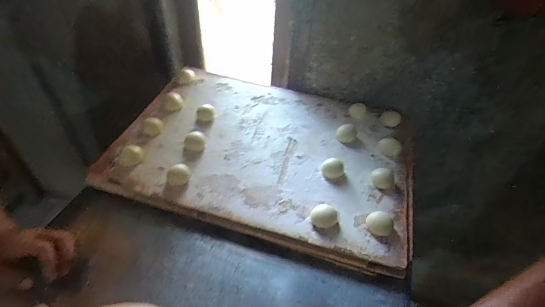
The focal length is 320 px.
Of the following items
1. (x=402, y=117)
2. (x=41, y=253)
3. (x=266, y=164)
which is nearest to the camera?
(x=41, y=253)

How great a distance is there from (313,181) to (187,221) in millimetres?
252

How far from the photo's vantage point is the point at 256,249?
542 mm

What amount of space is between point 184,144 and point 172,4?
0.463m

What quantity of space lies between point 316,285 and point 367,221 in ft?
0.467

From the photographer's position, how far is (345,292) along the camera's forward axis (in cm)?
50.1

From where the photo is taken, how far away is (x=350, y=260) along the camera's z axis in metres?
0.524

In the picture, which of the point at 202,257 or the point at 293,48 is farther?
the point at 293,48

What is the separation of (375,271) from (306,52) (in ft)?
1.801

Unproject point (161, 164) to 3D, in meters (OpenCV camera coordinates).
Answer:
(-0.219, 0.023, 0.625)

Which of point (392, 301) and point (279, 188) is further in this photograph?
point (279, 188)

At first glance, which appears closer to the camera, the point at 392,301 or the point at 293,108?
the point at 392,301

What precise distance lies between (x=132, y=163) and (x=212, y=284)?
28.8 cm

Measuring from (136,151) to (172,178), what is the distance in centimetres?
10.2

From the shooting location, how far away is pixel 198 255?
528 millimetres

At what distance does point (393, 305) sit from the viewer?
1.622 feet

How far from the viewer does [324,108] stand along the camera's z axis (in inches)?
31.03

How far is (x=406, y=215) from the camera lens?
58.7cm

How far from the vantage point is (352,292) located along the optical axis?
501mm

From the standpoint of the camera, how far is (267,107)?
78.9 cm

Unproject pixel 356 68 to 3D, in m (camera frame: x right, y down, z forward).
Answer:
(0.202, -0.204, 0.773)

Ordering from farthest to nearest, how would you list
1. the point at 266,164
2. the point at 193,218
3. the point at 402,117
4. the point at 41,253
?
the point at 402,117 → the point at 266,164 → the point at 193,218 → the point at 41,253

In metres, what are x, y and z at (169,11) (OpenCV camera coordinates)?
(-0.290, -0.397, 0.902)
